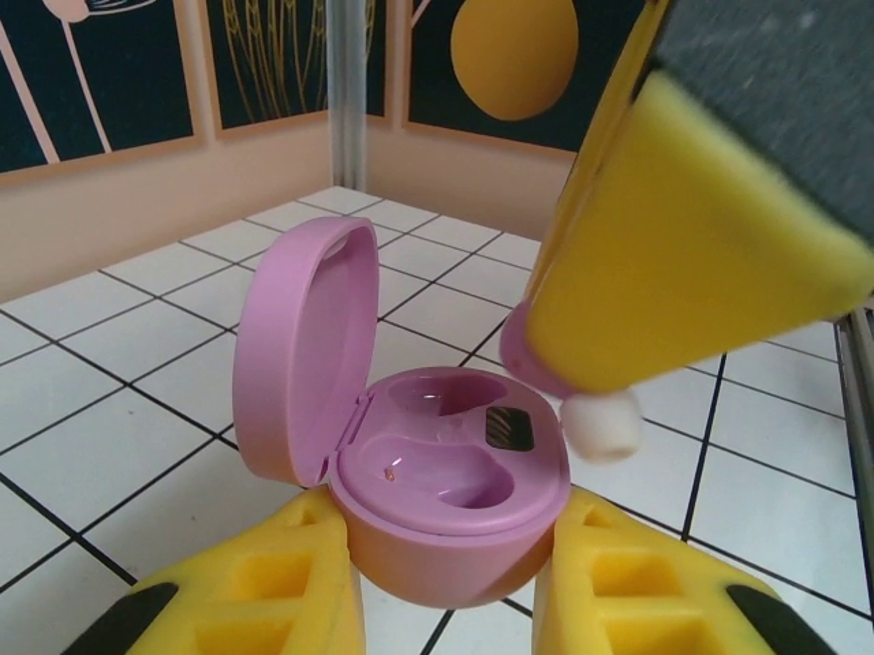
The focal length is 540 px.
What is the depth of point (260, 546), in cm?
7.0
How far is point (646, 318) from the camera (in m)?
0.070
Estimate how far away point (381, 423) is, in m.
0.097
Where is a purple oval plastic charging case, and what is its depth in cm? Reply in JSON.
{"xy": [441, 460], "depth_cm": 8.9}
